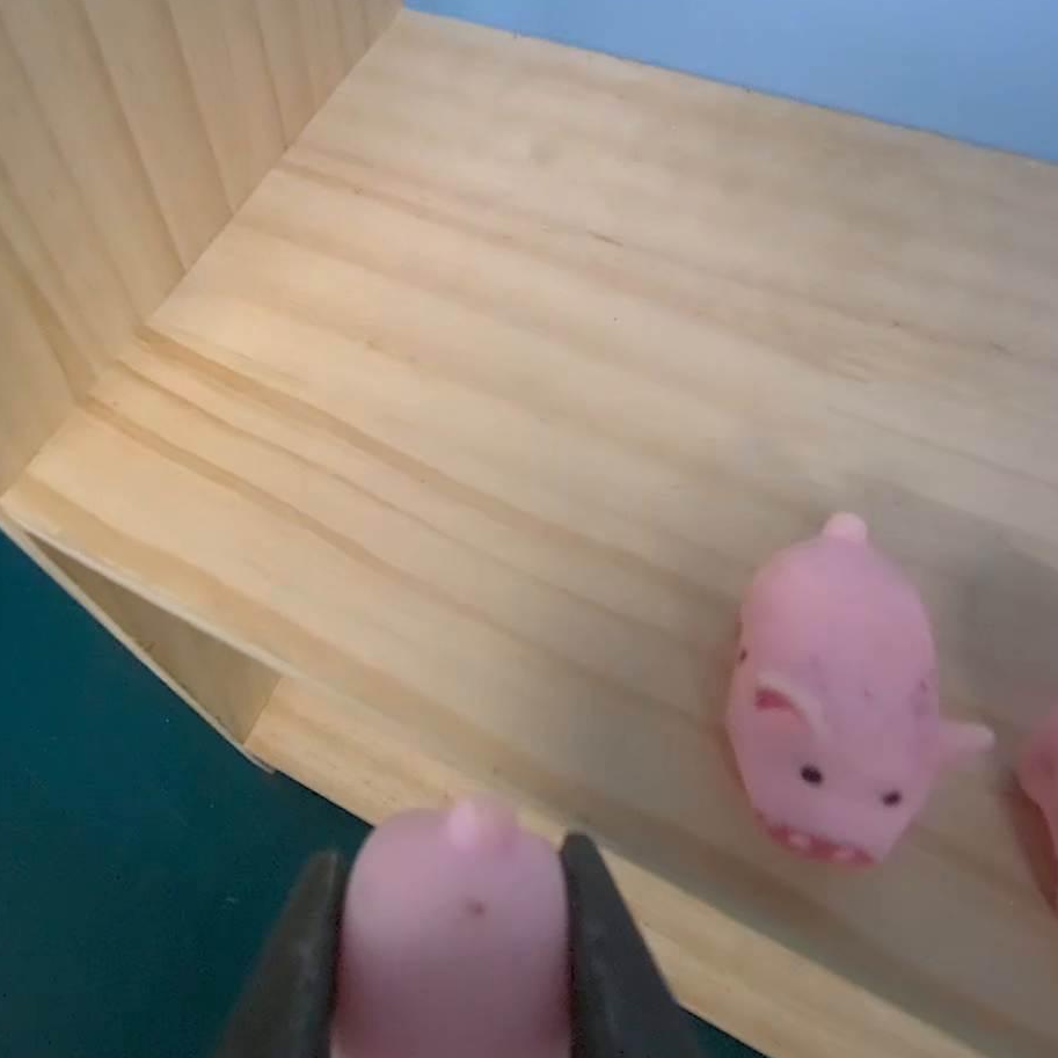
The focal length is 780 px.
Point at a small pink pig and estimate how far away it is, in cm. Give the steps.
Position in the image: (840, 741)
Edges: (733, 751), (934, 647)
Span in the image = √((934 - 733)² + (751 - 647)²) = 226 px
Actual span ≈ 3.5 cm
Distance from the camera = focal length × actual span / span in the image = 780 × 3.5 / 226 = 12.1 cm
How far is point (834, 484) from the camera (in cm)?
16.4
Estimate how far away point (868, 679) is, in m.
0.119
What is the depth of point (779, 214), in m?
0.205
